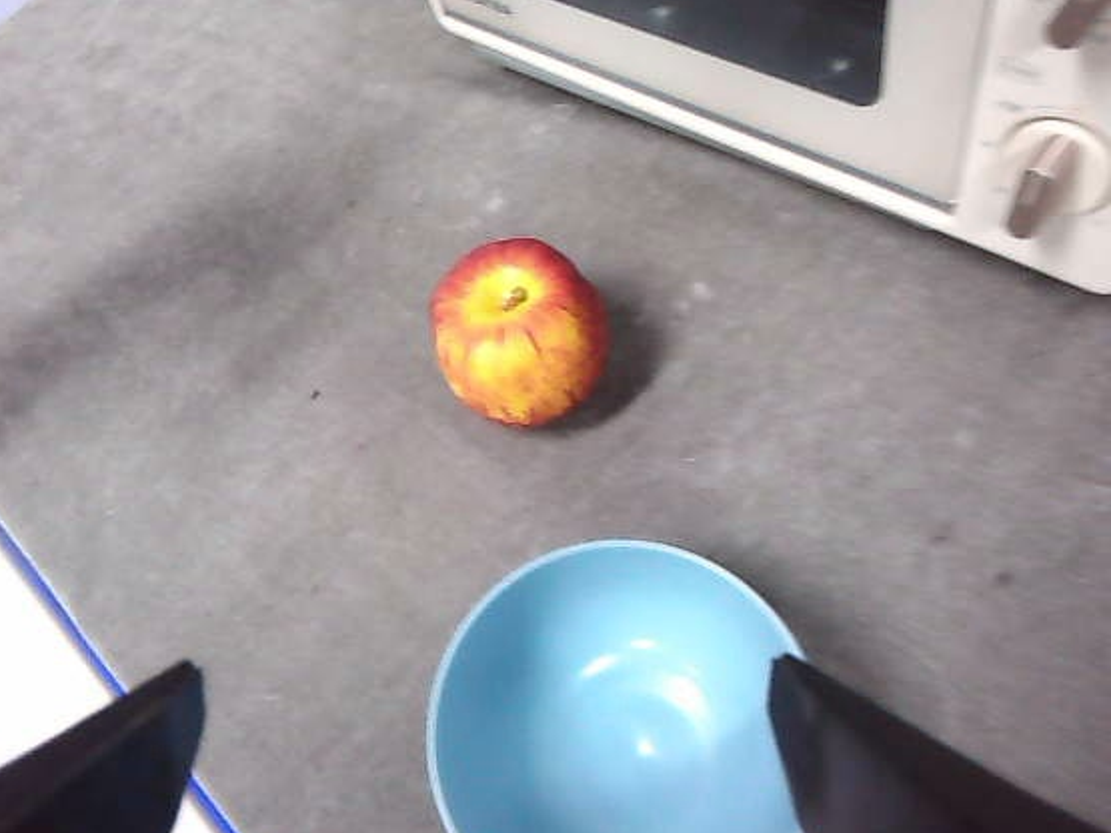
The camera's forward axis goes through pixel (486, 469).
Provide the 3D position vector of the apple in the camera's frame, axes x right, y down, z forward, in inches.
(0.5, -2.3, 13.8)

